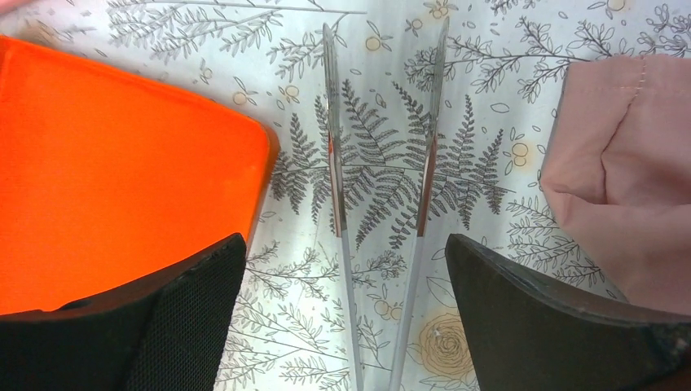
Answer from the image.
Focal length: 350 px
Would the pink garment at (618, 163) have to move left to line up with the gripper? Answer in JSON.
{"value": true}
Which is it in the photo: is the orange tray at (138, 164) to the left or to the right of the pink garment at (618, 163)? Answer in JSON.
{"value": "left"}
